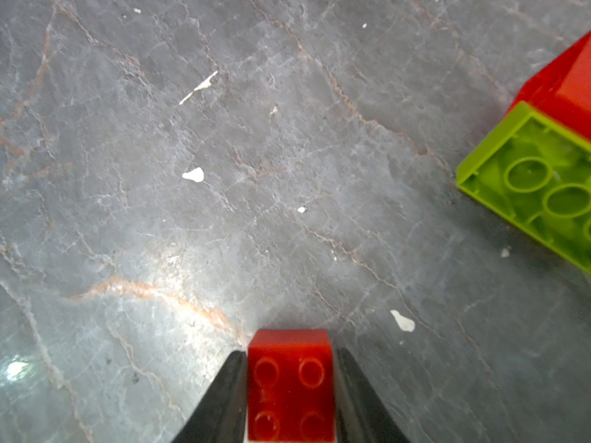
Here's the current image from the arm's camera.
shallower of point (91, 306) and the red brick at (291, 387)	the red brick at (291, 387)
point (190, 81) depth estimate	0.13 m
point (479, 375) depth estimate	0.11 m
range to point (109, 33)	0.14 m
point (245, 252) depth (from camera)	0.12 m
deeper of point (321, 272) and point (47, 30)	point (47, 30)
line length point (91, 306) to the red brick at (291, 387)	0.10 m
